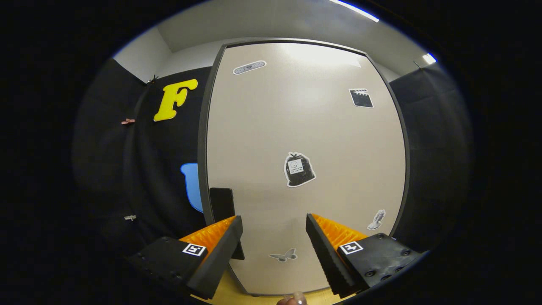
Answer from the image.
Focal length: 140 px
the spot at pixel (x=182, y=145) observed depth (cm) = 54.5
the spot at pixel (x=170, y=96) observed depth (cm) = 55.2
the spot at pixel (x=183, y=230) observed depth (cm) = 49.6
the spot at pixel (x=191, y=74) observed depth (cm) = 58.7
the spot at pixel (x=196, y=203) observed depth (cm) = 52.1
the spot at pixel (x=186, y=169) observed depth (cm) = 53.3
the spot at pixel (x=197, y=217) / the spot at pixel (x=196, y=203) distance (cm) = 8.8
